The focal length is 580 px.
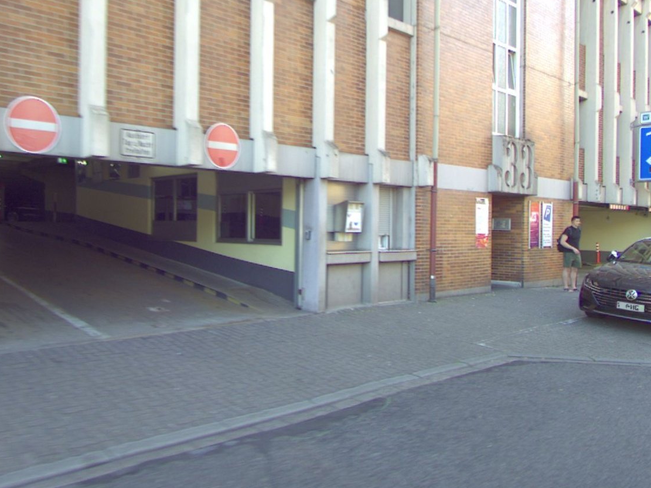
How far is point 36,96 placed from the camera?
232 inches

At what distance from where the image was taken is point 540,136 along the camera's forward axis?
47.8 ft

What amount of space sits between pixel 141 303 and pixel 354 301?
11.7 ft

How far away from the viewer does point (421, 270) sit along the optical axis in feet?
36.9

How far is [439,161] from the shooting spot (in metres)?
11.5

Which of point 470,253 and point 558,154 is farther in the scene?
point 558,154

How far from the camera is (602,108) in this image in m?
16.9

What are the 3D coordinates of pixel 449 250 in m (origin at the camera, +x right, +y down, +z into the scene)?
(2.34, 0.11, 11.82)

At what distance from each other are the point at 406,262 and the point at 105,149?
6.46 metres

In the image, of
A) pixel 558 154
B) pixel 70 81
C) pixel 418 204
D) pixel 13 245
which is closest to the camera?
pixel 70 81

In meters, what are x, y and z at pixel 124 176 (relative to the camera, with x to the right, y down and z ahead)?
(-5.03, -1.64, 14.01)

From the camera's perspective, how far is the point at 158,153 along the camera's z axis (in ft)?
23.0

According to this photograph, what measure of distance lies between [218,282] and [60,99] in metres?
4.95

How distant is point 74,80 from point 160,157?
4.53ft

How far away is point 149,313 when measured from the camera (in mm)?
8134

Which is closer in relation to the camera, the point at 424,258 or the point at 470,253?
the point at 424,258

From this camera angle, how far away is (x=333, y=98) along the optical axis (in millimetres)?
9136

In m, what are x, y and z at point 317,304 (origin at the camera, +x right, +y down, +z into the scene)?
(-0.15, 0.91, 9.29)

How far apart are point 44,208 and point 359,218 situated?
17.4 m

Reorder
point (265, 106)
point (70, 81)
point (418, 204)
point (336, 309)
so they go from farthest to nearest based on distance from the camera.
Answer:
point (418, 204), point (336, 309), point (265, 106), point (70, 81)

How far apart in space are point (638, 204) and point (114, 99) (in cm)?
1903

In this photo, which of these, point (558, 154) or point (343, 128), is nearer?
point (343, 128)

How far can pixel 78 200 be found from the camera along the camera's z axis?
627 inches
